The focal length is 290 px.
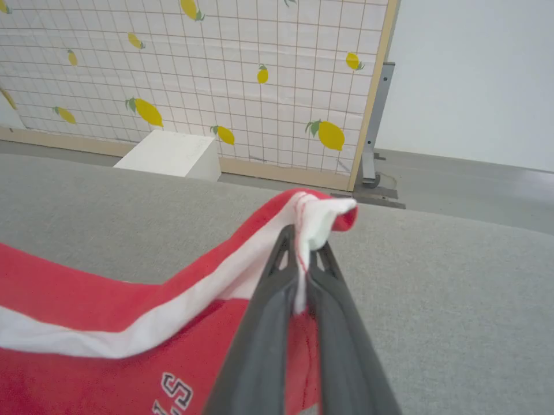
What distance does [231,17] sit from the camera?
26.63 inches

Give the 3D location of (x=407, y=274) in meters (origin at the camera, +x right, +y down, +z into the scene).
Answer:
(0.141, 0.072, 0.300)

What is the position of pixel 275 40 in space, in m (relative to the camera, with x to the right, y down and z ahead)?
(-0.002, -0.405, 0.686)

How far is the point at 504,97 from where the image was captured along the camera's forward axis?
0.777 metres

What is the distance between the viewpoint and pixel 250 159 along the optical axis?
0.951 meters

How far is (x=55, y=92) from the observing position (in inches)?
37.34

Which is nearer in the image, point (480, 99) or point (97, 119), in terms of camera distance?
point (480, 99)

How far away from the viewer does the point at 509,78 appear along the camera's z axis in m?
0.741

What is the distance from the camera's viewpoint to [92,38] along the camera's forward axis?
79.4 centimetres

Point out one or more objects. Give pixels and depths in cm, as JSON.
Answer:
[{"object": "lemon-print screen", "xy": [210, 69], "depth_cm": 77.7}, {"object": "white box", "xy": [170, 154], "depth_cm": 85.6}]

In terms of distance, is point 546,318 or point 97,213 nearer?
point 546,318

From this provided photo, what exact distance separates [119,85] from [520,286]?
1048 millimetres

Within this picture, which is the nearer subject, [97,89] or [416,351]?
[416,351]

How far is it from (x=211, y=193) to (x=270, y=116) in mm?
493

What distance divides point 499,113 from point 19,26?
142.8cm

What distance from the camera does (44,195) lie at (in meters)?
0.399

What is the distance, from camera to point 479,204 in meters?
0.893

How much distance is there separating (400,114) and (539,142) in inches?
17.37
